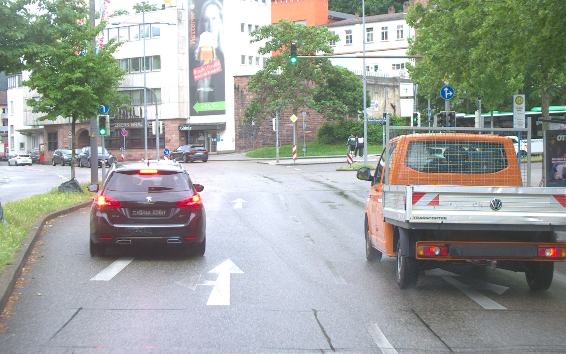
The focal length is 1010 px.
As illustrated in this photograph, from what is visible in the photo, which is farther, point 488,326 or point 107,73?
point 107,73

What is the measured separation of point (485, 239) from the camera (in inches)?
507

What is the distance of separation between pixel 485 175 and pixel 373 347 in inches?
191

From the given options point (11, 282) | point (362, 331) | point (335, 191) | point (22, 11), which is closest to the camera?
point (362, 331)

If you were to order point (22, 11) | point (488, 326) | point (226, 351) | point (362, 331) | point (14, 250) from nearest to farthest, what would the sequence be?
point (226, 351) < point (362, 331) < point (488, 326) < point (14, 250) < point (22, 11)

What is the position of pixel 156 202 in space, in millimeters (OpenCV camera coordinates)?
(-1780, 408, 14491)

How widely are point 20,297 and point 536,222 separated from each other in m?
5.72

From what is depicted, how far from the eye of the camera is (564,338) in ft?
30.1

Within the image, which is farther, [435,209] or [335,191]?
[335,191]

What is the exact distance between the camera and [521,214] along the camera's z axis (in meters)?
10.7

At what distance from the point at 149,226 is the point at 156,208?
27 cm

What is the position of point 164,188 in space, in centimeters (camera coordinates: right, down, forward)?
(-169, 22, 1466)

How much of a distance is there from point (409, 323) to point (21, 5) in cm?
1084

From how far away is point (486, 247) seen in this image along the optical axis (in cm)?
1228

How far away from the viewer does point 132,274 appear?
13.5 metres

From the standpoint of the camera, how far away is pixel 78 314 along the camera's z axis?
10083 mm

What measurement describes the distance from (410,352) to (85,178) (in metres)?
27.1

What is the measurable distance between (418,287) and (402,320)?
1.31m

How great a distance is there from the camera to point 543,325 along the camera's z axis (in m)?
10.1

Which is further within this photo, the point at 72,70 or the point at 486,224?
the point at 72,70

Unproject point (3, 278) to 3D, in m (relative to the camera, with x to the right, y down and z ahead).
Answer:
(-3.17, 1.19, 11.55)

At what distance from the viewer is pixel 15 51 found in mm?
18723

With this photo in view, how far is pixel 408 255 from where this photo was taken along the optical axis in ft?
42.2
